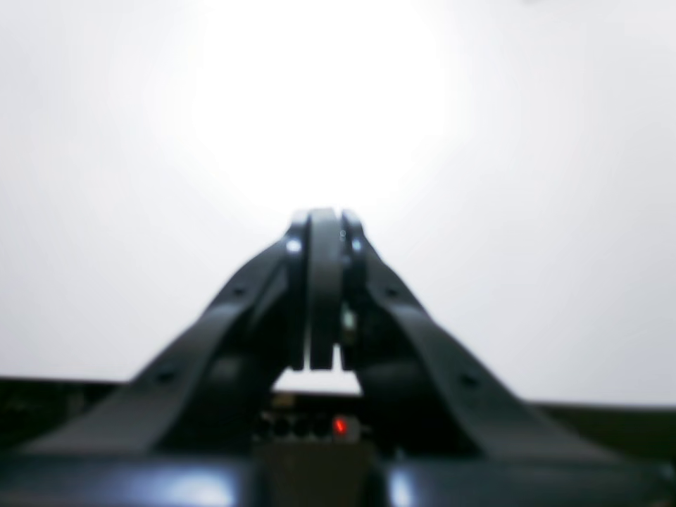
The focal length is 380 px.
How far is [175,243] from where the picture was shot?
0.19 meters

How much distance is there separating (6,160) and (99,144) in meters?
0.06

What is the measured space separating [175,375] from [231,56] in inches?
7.98

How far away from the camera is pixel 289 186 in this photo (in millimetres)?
195

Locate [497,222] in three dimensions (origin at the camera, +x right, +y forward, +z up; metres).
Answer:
(0.075, 0.186, 0.014)

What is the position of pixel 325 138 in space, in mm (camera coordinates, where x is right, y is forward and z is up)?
(-7, 200, 60)

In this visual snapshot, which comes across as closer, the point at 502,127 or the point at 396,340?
the point at 396,340

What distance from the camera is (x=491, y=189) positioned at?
190mm

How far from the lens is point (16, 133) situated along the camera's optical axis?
0.21 meters

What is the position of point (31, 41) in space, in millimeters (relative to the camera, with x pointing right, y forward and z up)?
(-188, 223, 130)

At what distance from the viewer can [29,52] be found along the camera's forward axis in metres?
0.22

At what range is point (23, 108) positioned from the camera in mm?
214

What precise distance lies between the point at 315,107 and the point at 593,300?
0.534 feet

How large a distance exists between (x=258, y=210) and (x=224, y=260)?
3.1 centimetres

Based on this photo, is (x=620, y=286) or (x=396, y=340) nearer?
(x=396, y=340)

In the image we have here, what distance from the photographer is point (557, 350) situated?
17.2 centimetres

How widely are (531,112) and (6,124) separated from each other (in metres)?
0.29

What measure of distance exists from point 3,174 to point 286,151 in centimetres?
16.3

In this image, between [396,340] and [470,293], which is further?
[470,293]

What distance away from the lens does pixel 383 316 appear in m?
0.08

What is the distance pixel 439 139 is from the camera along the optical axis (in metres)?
0.20
